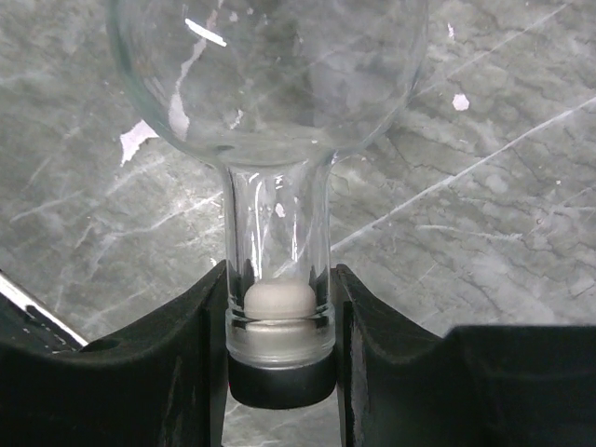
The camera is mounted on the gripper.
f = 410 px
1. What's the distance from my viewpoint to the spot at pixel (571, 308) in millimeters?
approx. 184 mm
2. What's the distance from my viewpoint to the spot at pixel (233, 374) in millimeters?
approx. 113 mm
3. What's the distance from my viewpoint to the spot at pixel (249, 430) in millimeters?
approx. 228 mm
